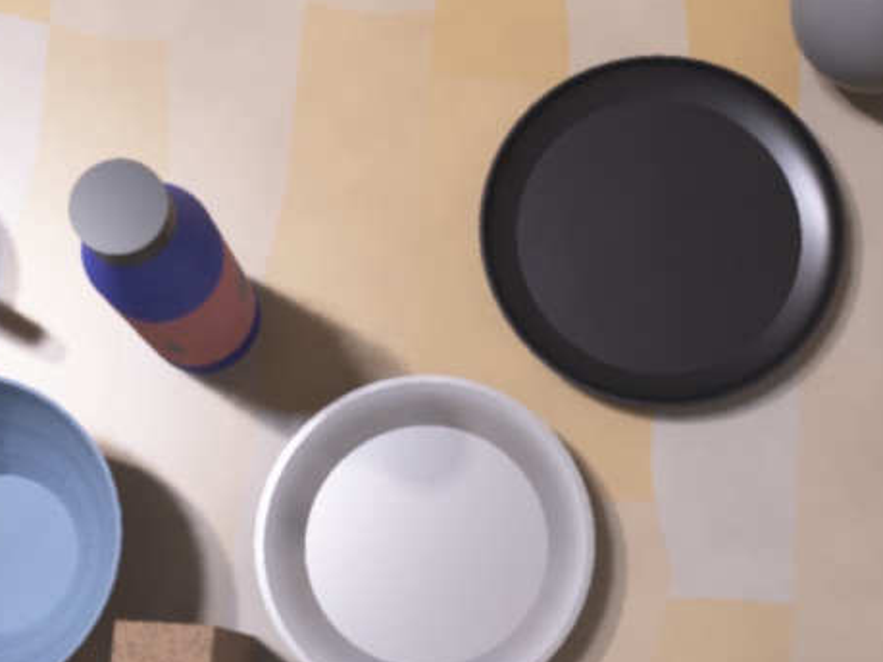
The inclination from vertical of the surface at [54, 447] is 30°.
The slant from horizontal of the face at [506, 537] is 0°.
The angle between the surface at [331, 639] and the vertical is 49°.
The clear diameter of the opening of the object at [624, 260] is 13.7 centimeters.
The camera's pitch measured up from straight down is 14°.
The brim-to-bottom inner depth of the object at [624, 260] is 0.9 centimeters.
